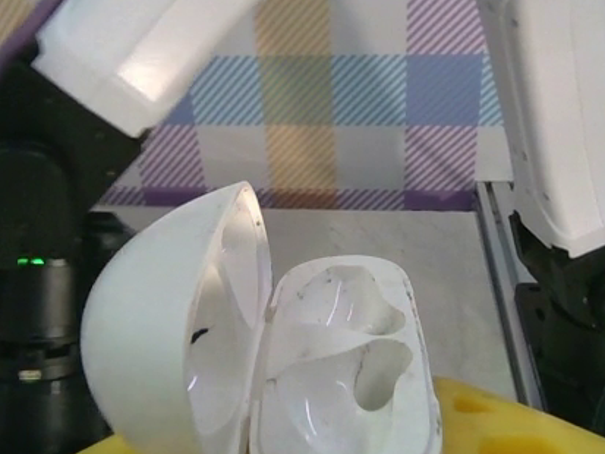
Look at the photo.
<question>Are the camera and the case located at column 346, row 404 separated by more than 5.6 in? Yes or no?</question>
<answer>No</answer>
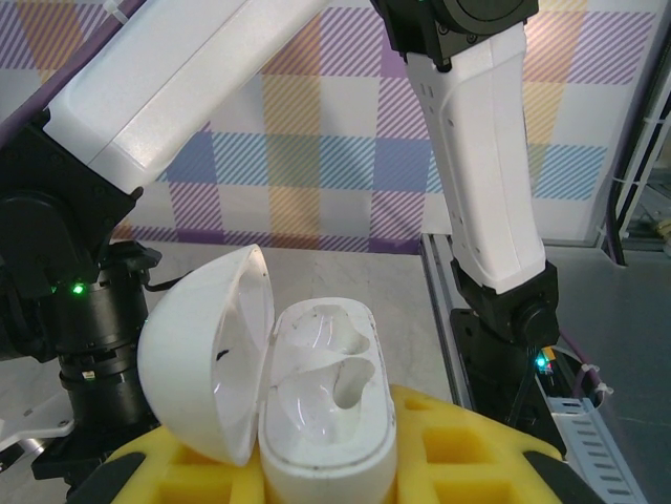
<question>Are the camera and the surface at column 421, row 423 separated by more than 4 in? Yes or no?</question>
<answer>No</answer>
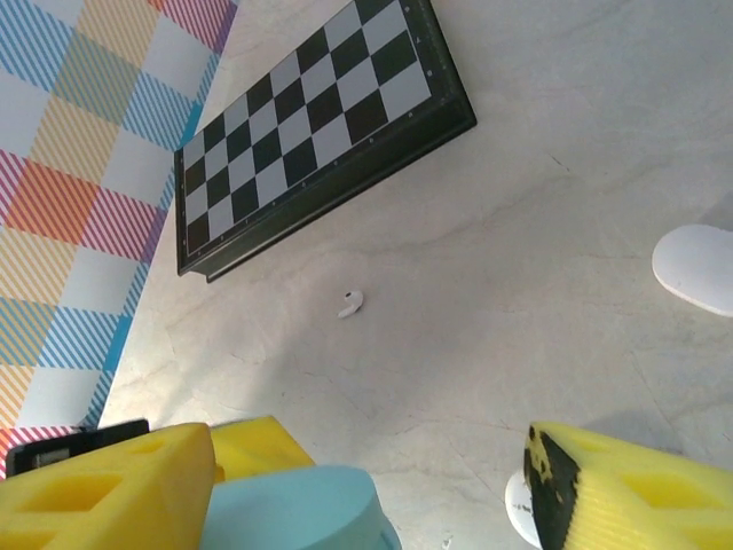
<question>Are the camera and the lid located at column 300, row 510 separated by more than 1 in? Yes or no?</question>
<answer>Yes</answer>
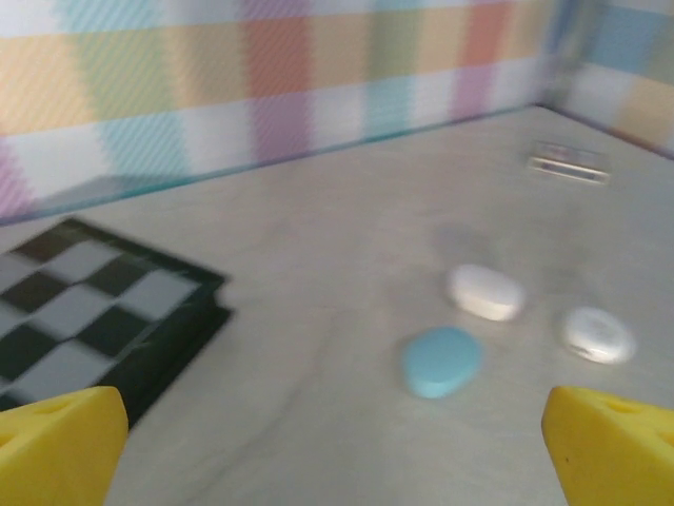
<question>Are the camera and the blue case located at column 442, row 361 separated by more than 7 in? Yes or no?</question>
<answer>Yes</answer>
